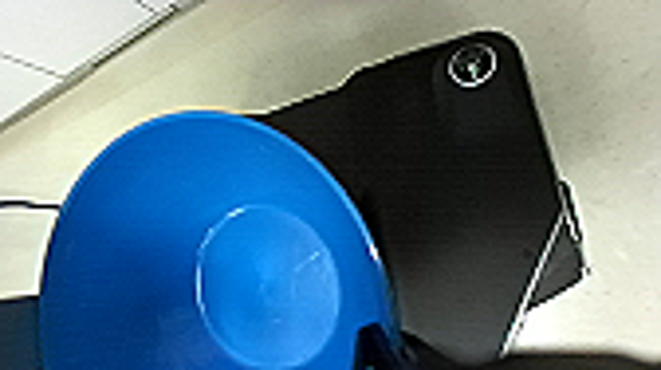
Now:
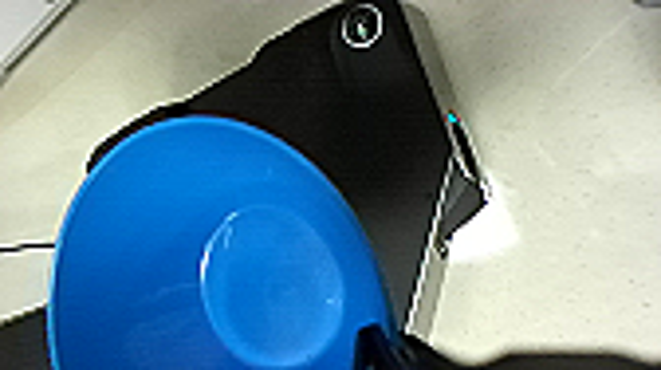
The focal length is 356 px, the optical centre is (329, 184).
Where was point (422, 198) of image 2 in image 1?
[519, 254]
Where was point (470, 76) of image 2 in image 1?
[559, 142]
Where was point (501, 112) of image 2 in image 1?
[590, 184]
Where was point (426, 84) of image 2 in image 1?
[539, 135]
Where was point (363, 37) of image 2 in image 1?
[473, 76]
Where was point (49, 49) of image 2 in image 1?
[137, 52]
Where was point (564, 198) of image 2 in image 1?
[657, 294]
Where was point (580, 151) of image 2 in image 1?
out of view
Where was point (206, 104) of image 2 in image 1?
[284, 120]
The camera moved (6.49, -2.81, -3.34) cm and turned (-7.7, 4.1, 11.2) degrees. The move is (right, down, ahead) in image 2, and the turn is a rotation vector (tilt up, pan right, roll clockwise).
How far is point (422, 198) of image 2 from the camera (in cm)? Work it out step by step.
Match in image 1: (519, 254)
Lens distortion: small
With the camera's turn undone = (519, 254) rotated by (7.7, -4.1, -11.2) degrees = (491, 170)
Disparity in x = 491 − 422 = 69 px
Pixels from centre = 491 − 329 = 162 px
Depth = (focal length × move right − pixels from centre × move ahead) / disparity = (356 × 6.49 − 162 × (-3.34)) / 69 = (2310.44 − (-541.08)) / 69 = 2851.52 / 69 = 41.3 cm
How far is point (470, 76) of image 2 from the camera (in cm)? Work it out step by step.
Match in image 1: (559, 142)
Lens distortion: small
With the camera's turn undone = (559, 142) rotated by (7.7, -4.1, -11.2) degrees = (515, 54)
Disparity in x = 515 − 470 = 45 px
Pixels from centre = 515 − 329 = 186 px
Depth = (focal length × move right − pixels from centre × move ahead) / disparity = (356 × 6.49 − 186 × (-3.34)) / 45 = (2310.44 − (-621.24)) / 45 = 2931.68 / 45 = 65.1 cm
